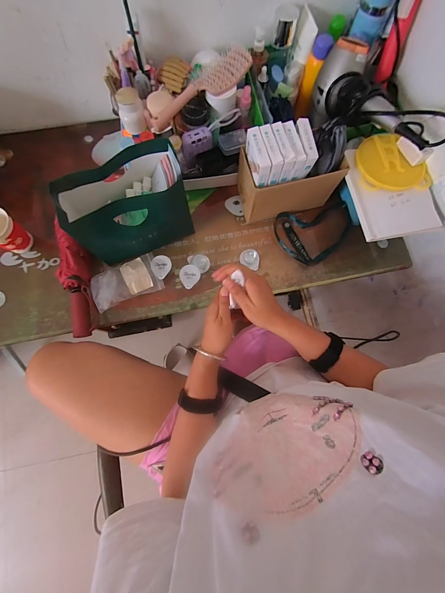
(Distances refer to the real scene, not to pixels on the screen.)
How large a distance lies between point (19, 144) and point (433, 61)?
0.88 meters

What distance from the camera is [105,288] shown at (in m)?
0.53

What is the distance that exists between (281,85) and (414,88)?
252 mm

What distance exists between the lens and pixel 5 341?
52.7 centimetres

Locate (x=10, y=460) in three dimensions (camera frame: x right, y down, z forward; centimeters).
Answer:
(-88.8, 68.7, 107.7)

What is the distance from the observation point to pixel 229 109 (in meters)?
0.55

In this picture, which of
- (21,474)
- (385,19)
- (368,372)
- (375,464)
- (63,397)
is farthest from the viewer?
(21,474)

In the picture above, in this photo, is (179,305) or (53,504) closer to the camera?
(179,305)

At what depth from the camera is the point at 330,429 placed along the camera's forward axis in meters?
0.26

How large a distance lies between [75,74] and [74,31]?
0.257ft

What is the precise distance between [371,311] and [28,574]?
1.63 metres

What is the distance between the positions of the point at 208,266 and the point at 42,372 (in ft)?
1.21

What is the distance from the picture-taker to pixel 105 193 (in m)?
0.48

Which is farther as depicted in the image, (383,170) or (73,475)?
(73,475)

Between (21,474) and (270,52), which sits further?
(21,474)

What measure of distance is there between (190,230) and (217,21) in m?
0.40

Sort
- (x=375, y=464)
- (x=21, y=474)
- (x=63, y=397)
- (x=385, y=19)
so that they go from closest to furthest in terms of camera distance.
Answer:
1. (x=375, y=464)
2. (x=63, y=397)
3. (x=385, y=19)
4. (x=21, y=474)

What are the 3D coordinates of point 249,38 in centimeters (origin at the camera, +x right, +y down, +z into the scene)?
(5.5, -51.9, 51.8)

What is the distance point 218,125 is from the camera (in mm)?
540

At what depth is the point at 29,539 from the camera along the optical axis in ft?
3.43

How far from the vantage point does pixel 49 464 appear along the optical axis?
1.11 metres

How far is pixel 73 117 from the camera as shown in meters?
0.64

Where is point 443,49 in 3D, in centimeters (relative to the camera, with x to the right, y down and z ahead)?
(36.5, -40.8, 42.6)
